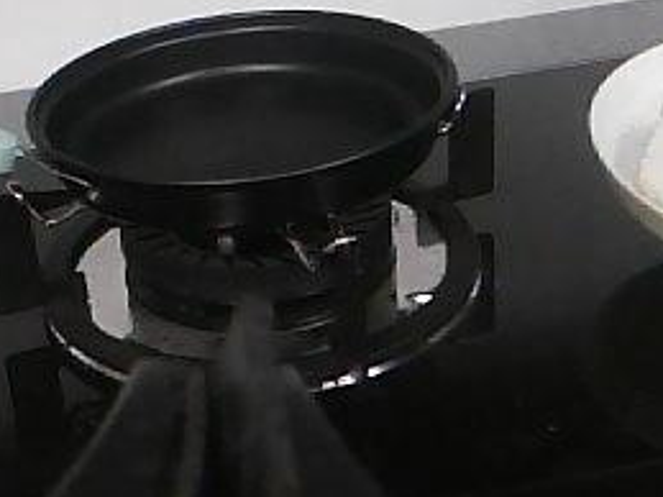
Depth of pixel (67, 137) from the viewer? 47.5 centimetres from the camera.
Depth of the empty black pan at pixel (247, 108) from the viewer? 53.3 centimetres from the camera.
Depth of pixel (577, 367) from the viewer? 45.6 centimetres from the camera.
Depth of pixel (134, 236) from the viewer? 48.2 centimetres from the camera.
